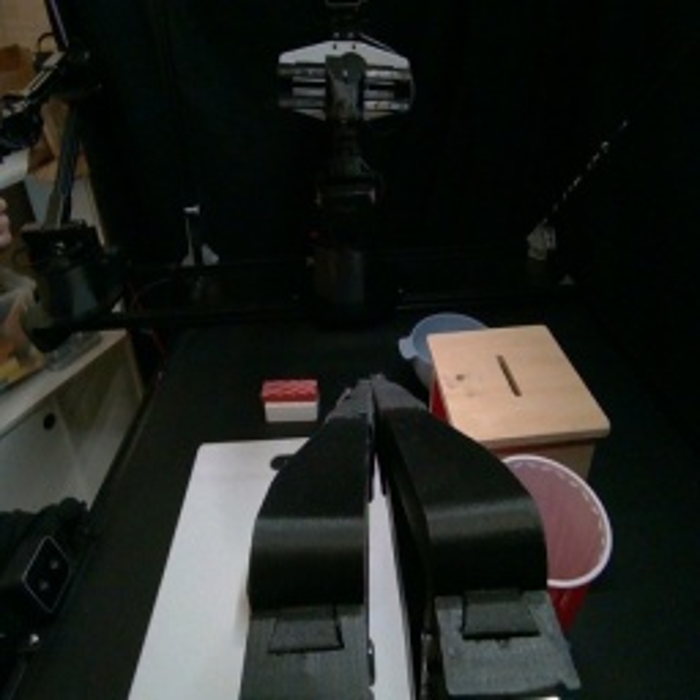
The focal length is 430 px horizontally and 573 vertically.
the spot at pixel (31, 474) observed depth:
102.8 centimeters
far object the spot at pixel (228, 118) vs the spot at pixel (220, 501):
the spot at pixel (228, 118)
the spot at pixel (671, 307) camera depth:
60.0 centimeters
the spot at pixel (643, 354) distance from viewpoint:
65.0 centimeters
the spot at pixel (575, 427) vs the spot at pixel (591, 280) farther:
the spot at pixel (591, 280)
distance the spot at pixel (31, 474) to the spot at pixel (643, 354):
130.4 centimeters
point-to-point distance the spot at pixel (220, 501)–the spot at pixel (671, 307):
63.7 centimeters
